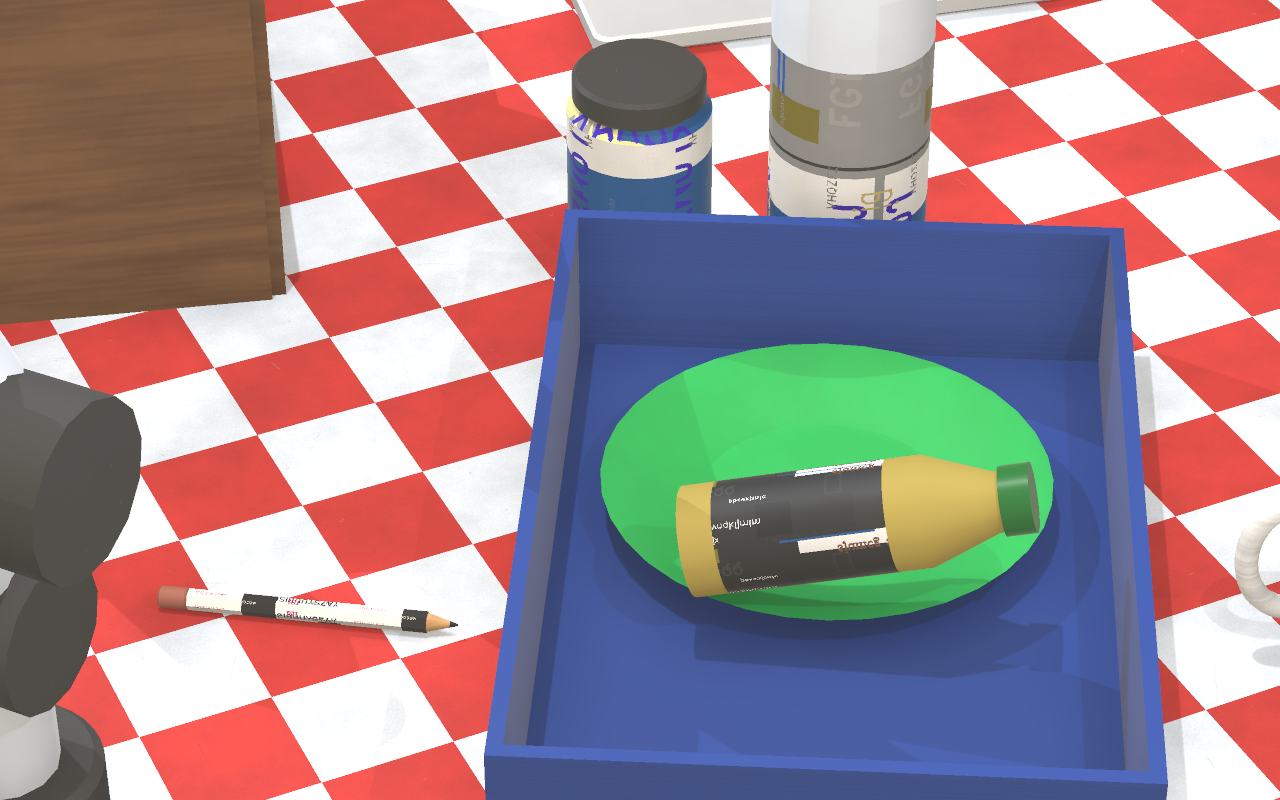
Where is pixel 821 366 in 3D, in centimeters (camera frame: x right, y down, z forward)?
(8.5, -1.6, 166.2)

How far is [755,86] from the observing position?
1.898m

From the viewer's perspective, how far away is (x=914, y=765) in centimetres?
135.7

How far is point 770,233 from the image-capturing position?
5.445 feet

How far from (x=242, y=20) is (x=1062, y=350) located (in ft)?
1.361

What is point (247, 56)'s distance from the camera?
1.657m

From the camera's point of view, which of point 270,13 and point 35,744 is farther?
point 270,13

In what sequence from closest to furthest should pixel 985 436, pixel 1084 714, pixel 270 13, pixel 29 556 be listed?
pixel 29 556 → pixel 1084 714 → pixel 985 436 → pixel 270 13

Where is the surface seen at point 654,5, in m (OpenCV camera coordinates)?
(0.008, -0.215, 1.944)

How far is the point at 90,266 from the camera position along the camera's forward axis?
1.712 meters

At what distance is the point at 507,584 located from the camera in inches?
61.53

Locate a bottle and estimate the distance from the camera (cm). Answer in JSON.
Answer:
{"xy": [845, 521], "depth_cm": 147.6}

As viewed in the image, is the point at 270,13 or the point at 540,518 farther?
the point at 270,13

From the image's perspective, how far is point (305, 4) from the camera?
1.969m

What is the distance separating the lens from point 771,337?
169.5 cm

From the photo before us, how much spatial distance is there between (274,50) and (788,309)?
392 millimetres

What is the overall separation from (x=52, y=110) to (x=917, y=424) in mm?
427

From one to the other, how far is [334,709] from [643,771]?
0.188 meters
